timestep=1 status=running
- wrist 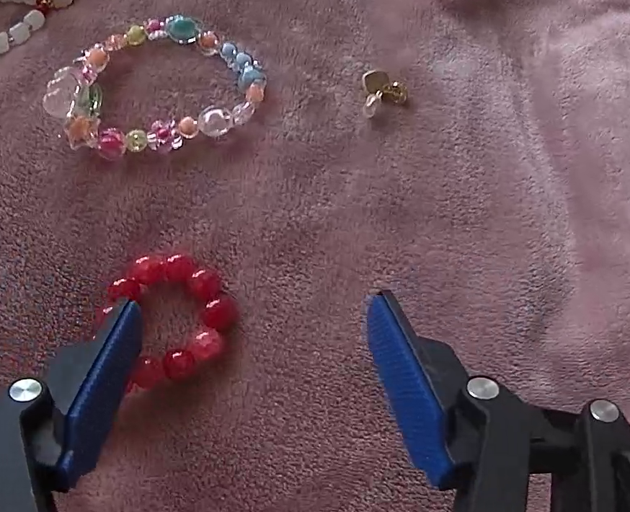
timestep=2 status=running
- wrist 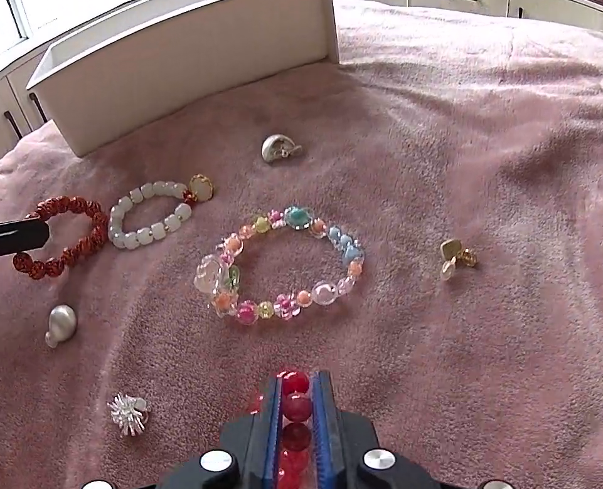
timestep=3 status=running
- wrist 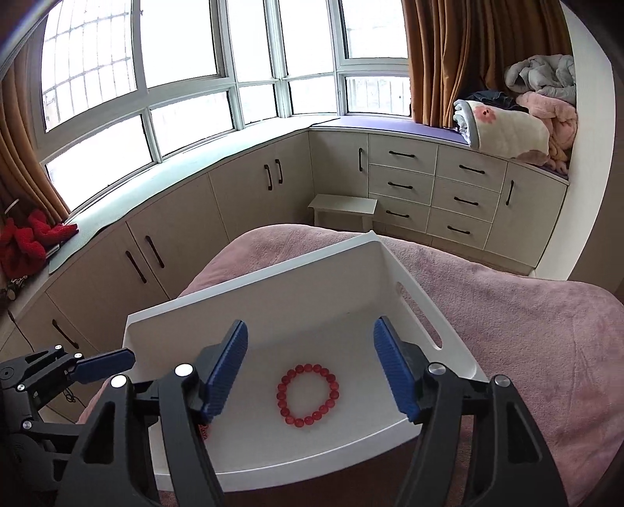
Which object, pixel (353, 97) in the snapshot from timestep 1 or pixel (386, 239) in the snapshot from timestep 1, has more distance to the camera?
pixel (353, 97) in the snapshot from timestep 1
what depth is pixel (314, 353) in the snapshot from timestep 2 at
167 millimeters
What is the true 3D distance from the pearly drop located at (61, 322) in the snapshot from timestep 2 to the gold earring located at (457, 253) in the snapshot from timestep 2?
226 millimeters
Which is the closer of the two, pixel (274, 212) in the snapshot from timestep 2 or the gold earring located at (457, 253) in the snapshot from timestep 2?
the gold earring located at (457, 253) in the snapshot from timestep 2
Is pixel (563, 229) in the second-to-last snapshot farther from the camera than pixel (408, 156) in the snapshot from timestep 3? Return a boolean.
false
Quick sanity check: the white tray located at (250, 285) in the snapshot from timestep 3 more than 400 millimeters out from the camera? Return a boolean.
false
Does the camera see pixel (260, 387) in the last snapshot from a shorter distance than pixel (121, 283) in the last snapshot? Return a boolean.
true
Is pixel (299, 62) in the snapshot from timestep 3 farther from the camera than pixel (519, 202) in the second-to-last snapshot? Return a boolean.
true
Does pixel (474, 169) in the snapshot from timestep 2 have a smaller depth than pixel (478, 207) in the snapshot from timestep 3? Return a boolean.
true
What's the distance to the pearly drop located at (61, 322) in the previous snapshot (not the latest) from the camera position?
191 millimeters
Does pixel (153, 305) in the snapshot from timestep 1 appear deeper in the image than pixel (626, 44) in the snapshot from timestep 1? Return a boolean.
false
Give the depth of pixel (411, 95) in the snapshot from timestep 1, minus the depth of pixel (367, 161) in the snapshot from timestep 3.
-986 millimeters
